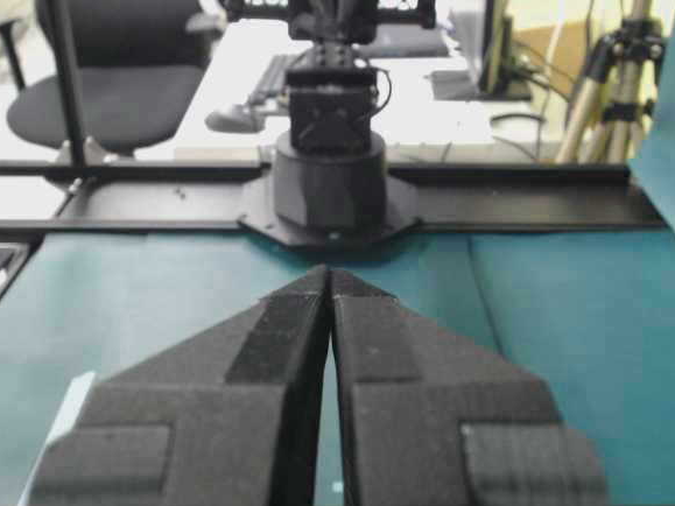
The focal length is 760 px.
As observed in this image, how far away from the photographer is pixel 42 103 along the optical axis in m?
1.88

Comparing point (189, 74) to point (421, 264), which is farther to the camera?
point (189, 74)

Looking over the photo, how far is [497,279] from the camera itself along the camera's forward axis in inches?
25.66

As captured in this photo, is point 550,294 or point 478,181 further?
point 478,181

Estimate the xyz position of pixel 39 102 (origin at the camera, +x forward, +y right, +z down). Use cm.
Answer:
(189.3, -74.3, -37.6)

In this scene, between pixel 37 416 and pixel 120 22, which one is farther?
pixel 120 22

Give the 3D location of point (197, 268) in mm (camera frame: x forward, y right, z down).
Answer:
(668, -123, 14)

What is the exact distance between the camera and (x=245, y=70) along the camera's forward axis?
1.35m

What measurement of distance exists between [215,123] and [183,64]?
91.8cm

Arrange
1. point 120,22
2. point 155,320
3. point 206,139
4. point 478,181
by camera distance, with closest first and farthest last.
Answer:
point 155,320, point 478,181, point 206,139, point 120,22

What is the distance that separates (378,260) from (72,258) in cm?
27.9

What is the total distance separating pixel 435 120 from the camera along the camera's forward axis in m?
1.16

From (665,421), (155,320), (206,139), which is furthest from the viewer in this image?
(206,139)

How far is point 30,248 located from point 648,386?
1.817ft

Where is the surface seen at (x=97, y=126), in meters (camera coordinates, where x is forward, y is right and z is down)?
(1.673, -0.529, -0.278)

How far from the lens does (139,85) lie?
1.90 meters

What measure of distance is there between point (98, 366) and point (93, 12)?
1.55 m

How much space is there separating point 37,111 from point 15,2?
1567 mm

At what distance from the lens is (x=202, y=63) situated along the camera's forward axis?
197.6 centimetres

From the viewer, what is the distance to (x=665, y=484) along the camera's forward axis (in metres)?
0.45

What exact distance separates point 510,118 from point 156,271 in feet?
2.33

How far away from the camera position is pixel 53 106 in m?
1.86

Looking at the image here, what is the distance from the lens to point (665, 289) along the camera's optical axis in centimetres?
63.7
